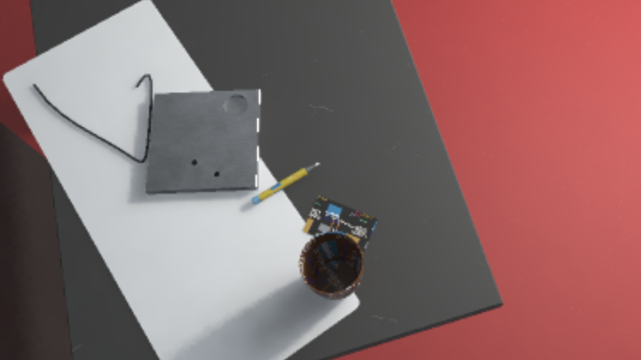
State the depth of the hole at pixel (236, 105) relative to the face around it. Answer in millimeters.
roughly 6 mm

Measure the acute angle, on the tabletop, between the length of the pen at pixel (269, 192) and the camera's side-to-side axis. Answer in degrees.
roughly 31°

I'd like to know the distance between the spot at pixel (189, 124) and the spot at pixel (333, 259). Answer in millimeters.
roughly 278 mm

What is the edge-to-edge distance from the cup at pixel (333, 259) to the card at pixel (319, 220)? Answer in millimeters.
roughly 15 mm

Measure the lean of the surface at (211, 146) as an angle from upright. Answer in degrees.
roughly 90°

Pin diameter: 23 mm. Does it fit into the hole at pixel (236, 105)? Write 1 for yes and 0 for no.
1

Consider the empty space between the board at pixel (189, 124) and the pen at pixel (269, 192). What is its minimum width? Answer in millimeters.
roughly 8 mm

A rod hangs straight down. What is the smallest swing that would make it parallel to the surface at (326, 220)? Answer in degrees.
roughly 90°

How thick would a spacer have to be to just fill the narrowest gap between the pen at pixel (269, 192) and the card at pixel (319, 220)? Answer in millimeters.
roughly 35 mm

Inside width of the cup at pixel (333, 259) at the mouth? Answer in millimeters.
roughly 71 mm

